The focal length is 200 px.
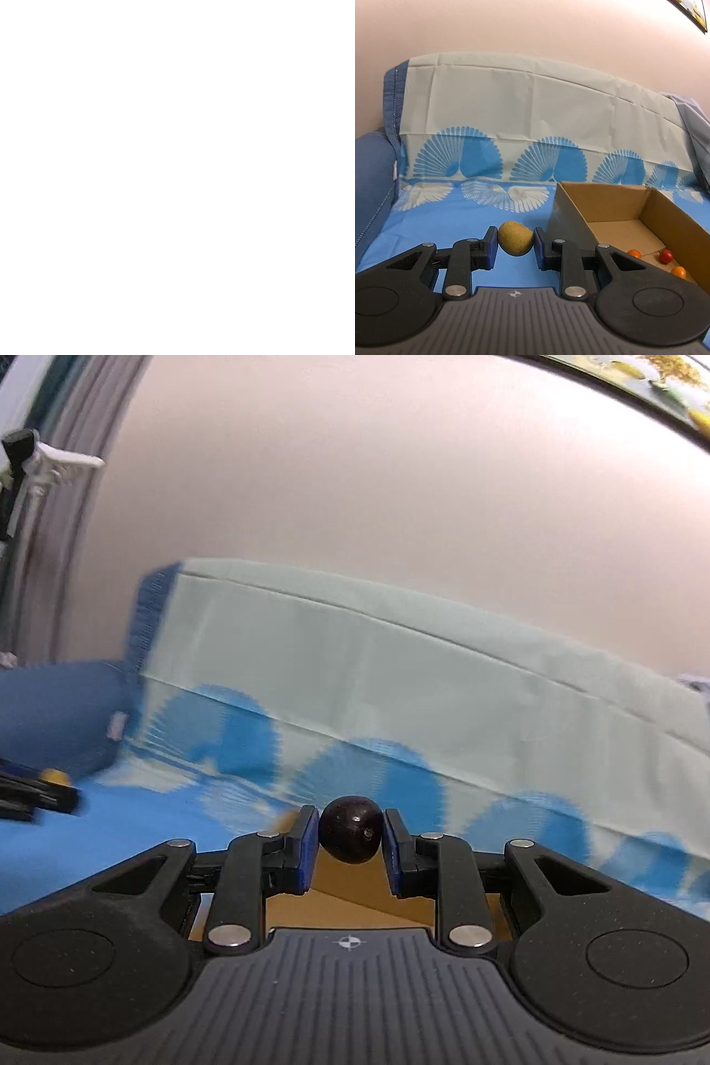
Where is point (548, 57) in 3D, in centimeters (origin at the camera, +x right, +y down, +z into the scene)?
(7.4, -48.5, 71.8)

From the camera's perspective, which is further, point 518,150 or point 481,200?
point 518,150

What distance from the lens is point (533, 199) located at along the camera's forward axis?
583 millimetres

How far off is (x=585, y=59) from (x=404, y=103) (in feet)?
2.390

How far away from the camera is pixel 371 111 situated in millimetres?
615

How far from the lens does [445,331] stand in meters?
0.038

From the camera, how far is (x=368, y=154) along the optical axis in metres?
0.377

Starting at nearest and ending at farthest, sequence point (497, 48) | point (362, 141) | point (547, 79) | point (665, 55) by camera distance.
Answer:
point (362, 141)
point (547, 79)
point (497, 48)
point (665, 55)

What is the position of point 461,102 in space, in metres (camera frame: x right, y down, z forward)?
(-0.205, -0.223, 0.549)

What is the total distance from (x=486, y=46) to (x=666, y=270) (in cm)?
89.4

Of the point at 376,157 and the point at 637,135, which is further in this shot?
the point at 637,135

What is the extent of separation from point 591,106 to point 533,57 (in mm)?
263

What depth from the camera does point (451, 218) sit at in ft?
1.478

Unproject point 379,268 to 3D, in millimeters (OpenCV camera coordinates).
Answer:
(-60, 36, 58)

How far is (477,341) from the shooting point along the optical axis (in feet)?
0.122

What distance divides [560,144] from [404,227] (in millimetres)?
519

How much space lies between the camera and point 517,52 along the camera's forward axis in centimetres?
68.5

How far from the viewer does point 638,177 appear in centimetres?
78.6

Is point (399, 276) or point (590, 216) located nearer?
point (399, 276)

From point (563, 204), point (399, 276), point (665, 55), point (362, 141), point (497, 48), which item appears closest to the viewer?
point (399, 276)

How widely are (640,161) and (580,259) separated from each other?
2.671ft

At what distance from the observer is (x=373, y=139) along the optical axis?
44.7 cm

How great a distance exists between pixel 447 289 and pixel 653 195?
547 millimetres
